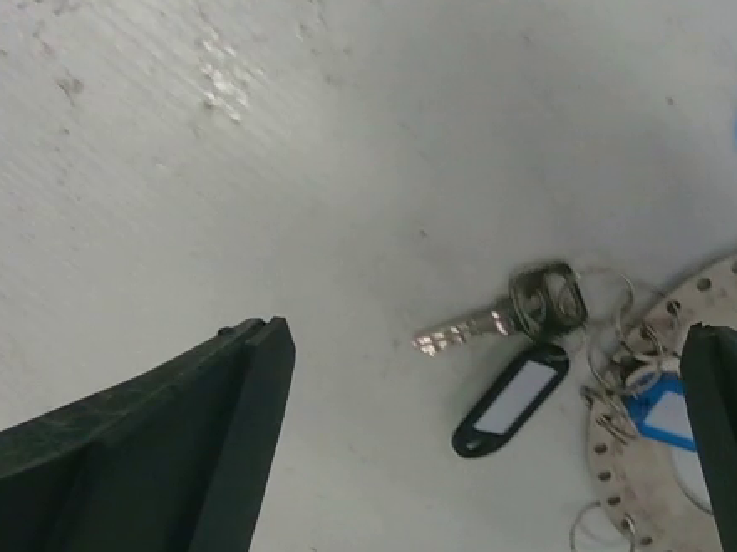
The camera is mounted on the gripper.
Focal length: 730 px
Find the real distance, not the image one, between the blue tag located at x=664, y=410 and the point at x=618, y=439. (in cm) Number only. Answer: 1.8
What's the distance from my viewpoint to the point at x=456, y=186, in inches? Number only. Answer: 8.0
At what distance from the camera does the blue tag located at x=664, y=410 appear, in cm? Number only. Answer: 22.4
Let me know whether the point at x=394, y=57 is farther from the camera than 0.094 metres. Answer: yes
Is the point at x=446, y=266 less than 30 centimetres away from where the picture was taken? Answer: yes
